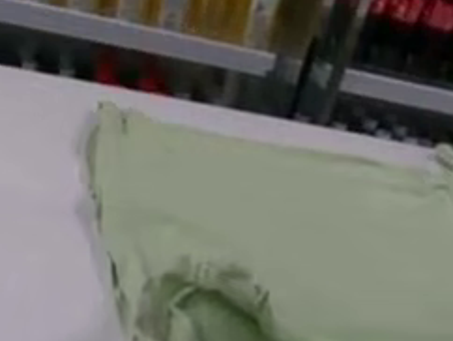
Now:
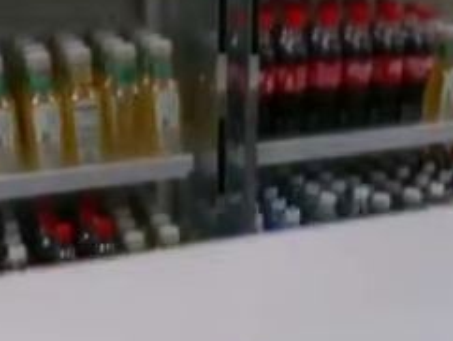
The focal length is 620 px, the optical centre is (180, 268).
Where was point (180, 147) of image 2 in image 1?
[266, 42]
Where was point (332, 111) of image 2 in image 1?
[434, 59]
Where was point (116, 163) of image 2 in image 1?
[196, 38]
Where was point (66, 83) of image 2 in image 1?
out of view
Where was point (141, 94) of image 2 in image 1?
out of view
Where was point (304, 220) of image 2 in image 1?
hidden
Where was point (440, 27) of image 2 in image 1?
out of view
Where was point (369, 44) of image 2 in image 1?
out of view
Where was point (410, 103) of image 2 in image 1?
out of view
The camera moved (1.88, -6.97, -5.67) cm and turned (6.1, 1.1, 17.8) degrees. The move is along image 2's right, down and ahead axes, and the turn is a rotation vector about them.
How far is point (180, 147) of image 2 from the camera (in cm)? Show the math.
Match in image 1: (266, 42)
Lens distortion: small
Without the rotation = (266, 42) rotated by (-6.1, -1.1, -17.8) degrees = (191, 101)
Parallax in y = 101 - 147 = -46 px
Pixels from centre = 101 - 268 = -167 px
Depth = (focal length × move down - pixels from centre × move ahead) / parallax = (620 × (-6.97) - (-167) × (-5.67)) / (-46) = (-4321.4 - 946.89) / (-46) = -5268.29 / (-46) = 114.5 cm
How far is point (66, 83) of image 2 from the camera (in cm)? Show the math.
Match in image 1: out of view, so can't triangulate
Depth by eye ≈ 105.2 cm
